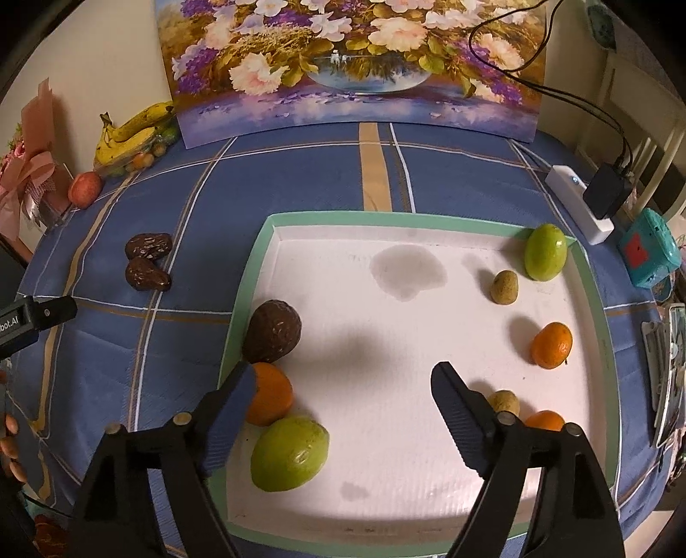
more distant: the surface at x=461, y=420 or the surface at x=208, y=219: the surface at x=208, y=219
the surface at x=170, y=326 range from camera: 8in
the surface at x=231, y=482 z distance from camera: 5in
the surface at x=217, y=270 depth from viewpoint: 8in
